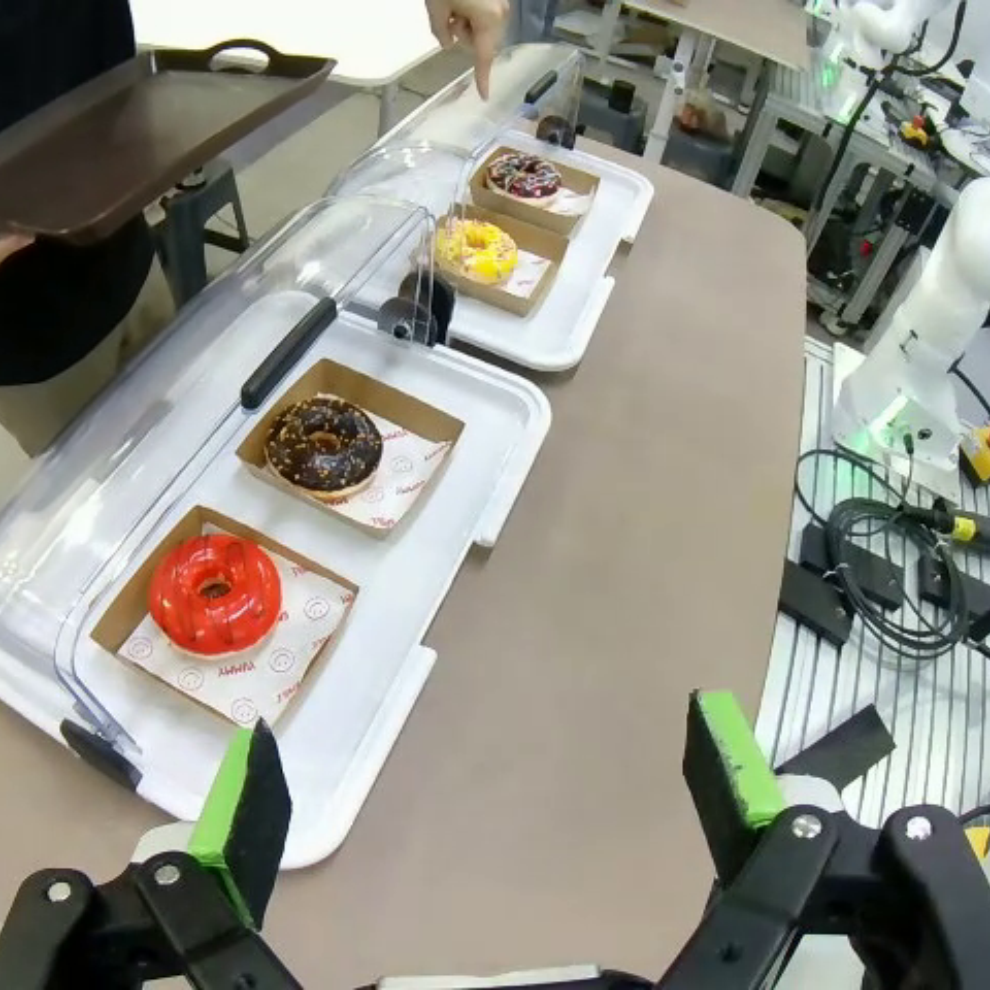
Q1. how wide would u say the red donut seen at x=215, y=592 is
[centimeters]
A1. approximately 9.1 centimeters

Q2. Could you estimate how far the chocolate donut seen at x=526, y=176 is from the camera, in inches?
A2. approximately 33.7 inches

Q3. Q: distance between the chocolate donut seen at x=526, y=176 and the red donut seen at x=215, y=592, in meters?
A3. approximately 0.646 meters

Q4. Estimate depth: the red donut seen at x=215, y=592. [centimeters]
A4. approximately 50.3 centimeters

